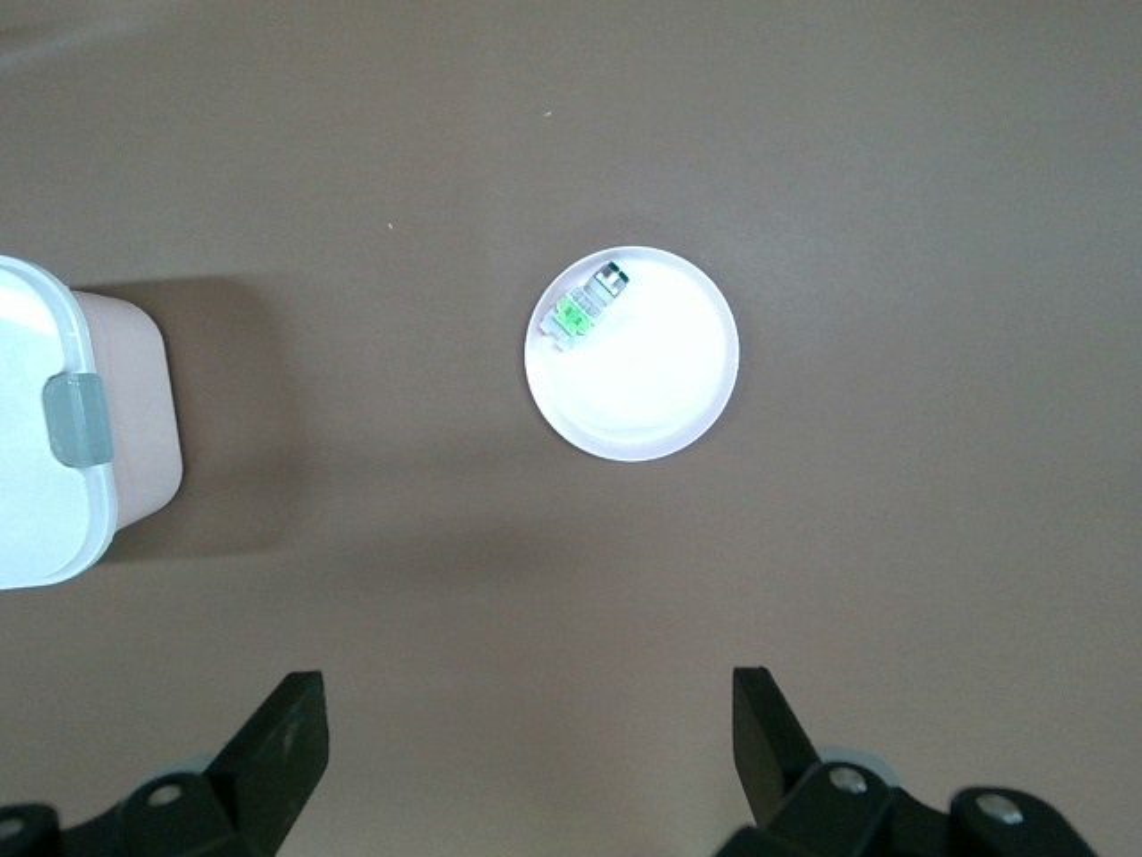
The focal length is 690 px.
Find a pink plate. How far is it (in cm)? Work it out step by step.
Pixel: (650, 402)
Edge pixels: (525, 354), (739, 354)
Span in the image = 739 - 525 = 214 px
Physical span ≈ 18.6 cm
Distance = focal length · physical span / span in the image = 690 · 18.6 / 214 = 60.0 cm
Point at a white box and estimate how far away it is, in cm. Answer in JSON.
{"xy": [36, 518], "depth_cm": 48.8}
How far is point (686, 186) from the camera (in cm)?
59.4
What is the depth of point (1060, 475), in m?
0.613
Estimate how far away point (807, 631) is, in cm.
63.9
